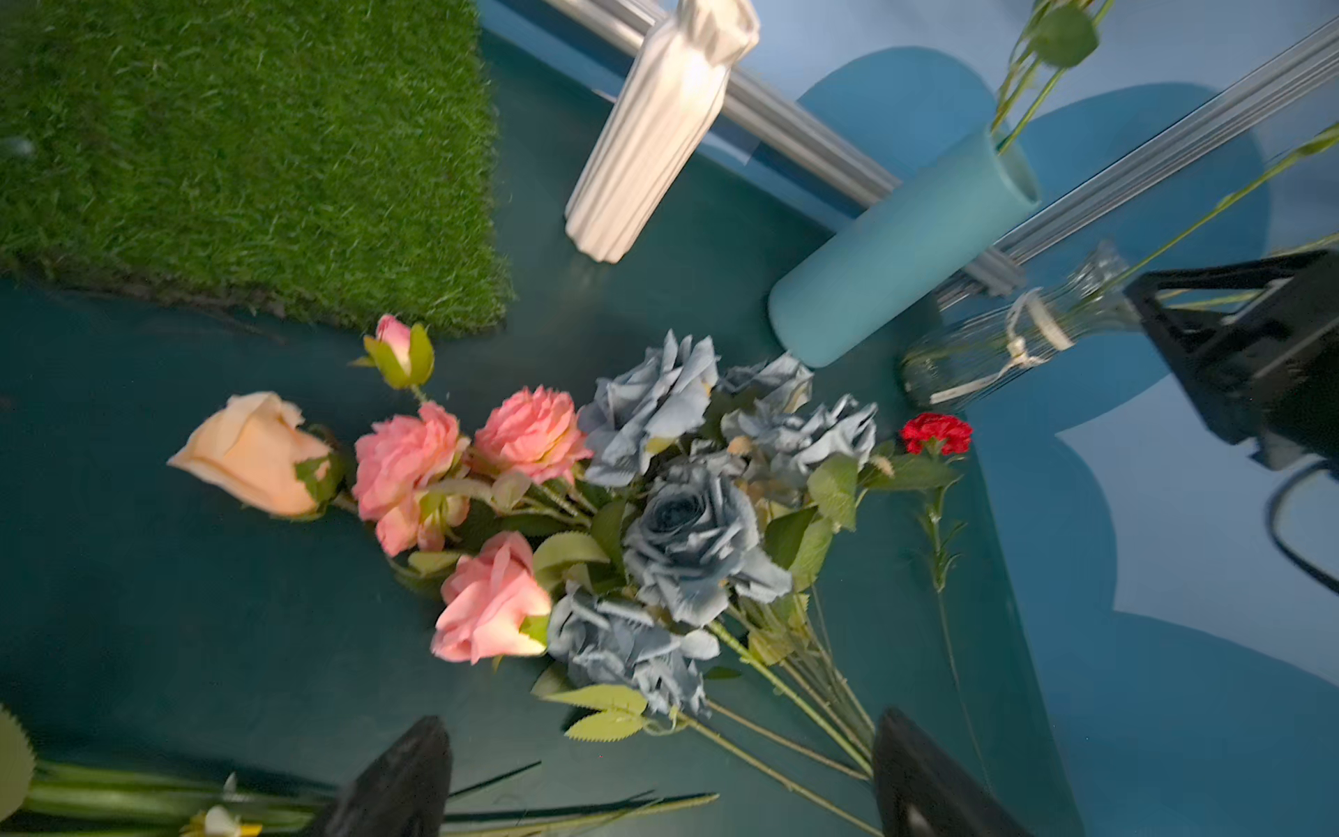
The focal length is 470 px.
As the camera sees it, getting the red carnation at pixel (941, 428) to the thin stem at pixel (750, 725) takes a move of 0.241 meters left, 0.205 meters down and 0.175 meters back.
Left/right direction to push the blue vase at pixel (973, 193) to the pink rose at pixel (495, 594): left.
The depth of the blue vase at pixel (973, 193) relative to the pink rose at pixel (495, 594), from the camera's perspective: farther.
